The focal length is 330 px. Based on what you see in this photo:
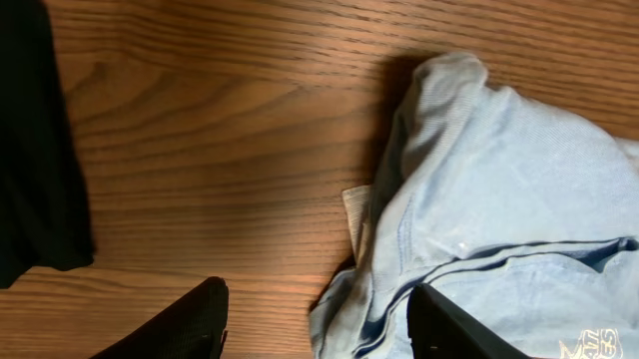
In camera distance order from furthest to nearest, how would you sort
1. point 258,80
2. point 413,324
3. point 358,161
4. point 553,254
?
1. point 553,254
2. point 358,161
3. point 258,80
4. point 413,324

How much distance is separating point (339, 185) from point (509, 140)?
88 millimetres

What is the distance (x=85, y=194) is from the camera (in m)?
0.174

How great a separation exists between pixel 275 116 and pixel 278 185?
4.0cm

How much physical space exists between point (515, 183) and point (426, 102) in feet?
0.252

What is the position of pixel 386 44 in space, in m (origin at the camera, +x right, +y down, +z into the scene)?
(0.032, -0.067, 0.158)

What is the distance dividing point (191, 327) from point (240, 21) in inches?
5.18

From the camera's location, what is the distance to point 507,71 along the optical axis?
0.169m

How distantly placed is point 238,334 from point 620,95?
27.9 centimetres

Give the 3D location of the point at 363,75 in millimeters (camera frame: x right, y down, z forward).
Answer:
(22, -53, 163)

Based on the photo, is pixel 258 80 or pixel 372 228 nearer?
pixel 258 80

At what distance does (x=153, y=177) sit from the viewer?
174 mm

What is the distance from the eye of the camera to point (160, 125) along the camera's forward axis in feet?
0.536

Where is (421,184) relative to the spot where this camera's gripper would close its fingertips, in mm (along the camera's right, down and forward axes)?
(45, -32, 46)

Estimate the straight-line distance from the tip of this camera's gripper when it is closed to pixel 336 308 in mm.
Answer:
121

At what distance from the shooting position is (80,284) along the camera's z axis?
0.647 ft

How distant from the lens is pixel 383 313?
0.630 feet

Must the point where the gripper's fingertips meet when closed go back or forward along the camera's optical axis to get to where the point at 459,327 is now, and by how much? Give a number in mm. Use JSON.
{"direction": "back", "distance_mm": 30}

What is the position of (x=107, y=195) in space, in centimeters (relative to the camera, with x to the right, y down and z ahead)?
(-11.7, 0.8, 17.6)

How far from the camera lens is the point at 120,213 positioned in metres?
0.181

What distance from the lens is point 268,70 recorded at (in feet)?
0.519

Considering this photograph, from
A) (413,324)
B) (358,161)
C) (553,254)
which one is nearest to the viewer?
(413,324)

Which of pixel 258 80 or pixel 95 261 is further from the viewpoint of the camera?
pixel 95 261

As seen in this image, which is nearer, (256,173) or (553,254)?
(256,173)

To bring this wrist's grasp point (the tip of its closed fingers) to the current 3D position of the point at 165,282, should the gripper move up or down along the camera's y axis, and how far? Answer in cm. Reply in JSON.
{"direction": "down", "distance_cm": 3.0}

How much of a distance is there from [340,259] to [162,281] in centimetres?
11.3

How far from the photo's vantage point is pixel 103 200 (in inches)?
6.95
